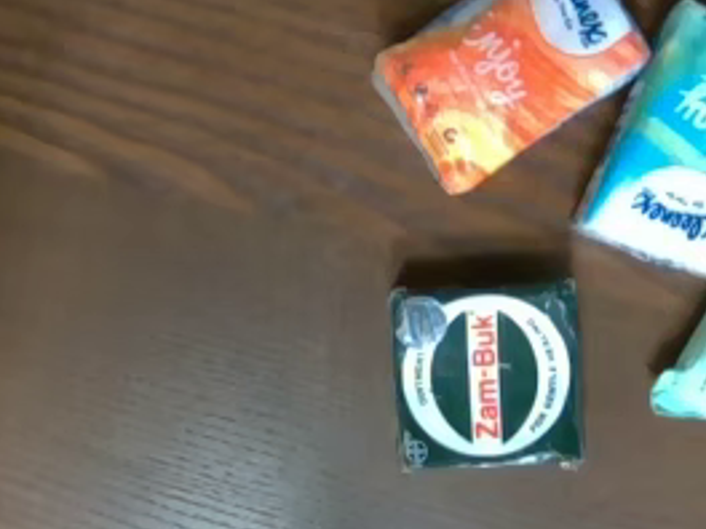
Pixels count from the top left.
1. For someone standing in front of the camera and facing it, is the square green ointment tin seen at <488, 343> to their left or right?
left
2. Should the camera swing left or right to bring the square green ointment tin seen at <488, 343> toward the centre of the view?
right
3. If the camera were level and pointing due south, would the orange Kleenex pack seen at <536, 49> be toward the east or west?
west
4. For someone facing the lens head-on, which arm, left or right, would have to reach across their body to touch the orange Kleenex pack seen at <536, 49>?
right
